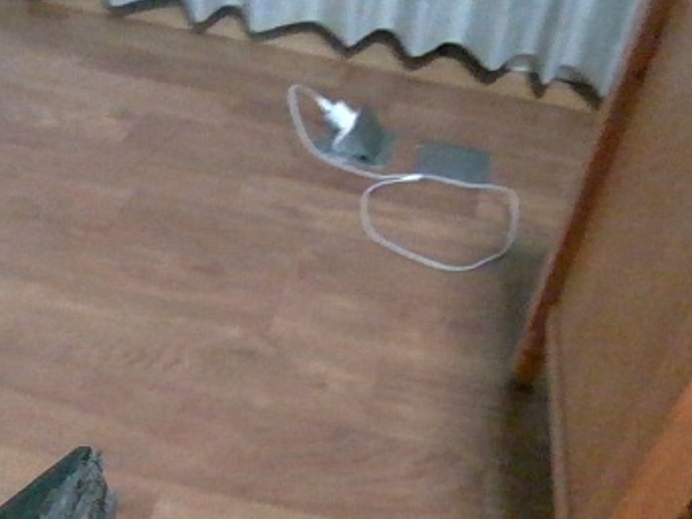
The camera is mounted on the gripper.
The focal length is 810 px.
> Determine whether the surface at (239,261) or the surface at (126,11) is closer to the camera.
The surface at (239,261)
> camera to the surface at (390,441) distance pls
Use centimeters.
84.4 cm
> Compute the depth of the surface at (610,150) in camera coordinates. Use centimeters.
71.1 cm
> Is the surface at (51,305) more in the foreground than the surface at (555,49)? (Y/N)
Y
